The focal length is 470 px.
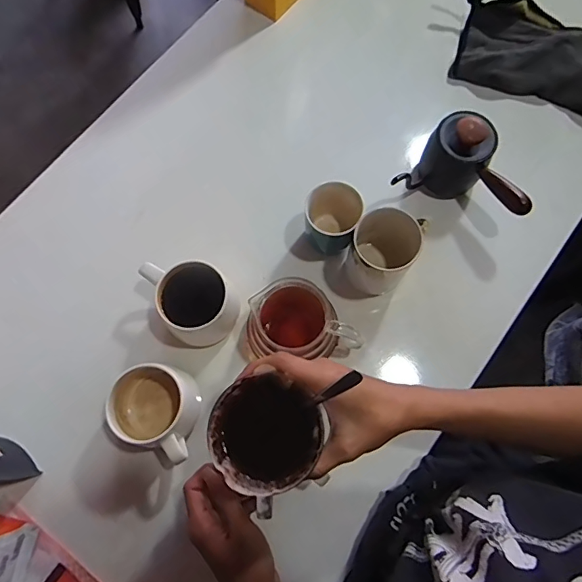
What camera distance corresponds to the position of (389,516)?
470 millimetres

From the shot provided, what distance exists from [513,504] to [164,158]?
595mm

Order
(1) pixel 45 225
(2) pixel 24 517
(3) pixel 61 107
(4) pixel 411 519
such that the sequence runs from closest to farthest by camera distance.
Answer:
(4) pixel 411 519 → (2) pixel 24 517 → (1) pixel 45 225 → (3) pixel 61 107

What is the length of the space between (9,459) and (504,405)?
1.604 ft

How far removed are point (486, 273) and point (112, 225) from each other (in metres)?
0.518

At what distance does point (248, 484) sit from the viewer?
0.370 meters

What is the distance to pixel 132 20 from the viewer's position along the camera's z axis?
168.8cm

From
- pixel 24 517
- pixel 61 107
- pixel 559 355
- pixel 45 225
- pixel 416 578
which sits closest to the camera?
pixel 416 578

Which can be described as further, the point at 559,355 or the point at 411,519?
the point at 559,355

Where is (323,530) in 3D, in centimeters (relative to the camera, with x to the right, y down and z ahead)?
(3.5, 25.5, 49.8)

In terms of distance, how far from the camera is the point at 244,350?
1.809ft

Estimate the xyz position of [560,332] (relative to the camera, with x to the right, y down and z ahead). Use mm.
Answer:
(748, 116, 1296)

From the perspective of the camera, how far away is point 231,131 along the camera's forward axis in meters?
0.676

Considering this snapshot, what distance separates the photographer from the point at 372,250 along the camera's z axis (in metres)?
0.562

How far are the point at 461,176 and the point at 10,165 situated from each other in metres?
1.546

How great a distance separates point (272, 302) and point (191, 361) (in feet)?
0.383

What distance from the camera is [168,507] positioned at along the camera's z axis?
0.511 m

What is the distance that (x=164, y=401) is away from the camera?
0.532m

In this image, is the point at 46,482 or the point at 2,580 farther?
the point at 46,482

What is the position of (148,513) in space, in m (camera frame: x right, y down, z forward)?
(-0.155, 0.242, 0.507)

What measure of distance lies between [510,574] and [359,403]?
150 millimetres

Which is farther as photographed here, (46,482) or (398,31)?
(398,31)

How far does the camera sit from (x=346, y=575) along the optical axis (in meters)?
0.474
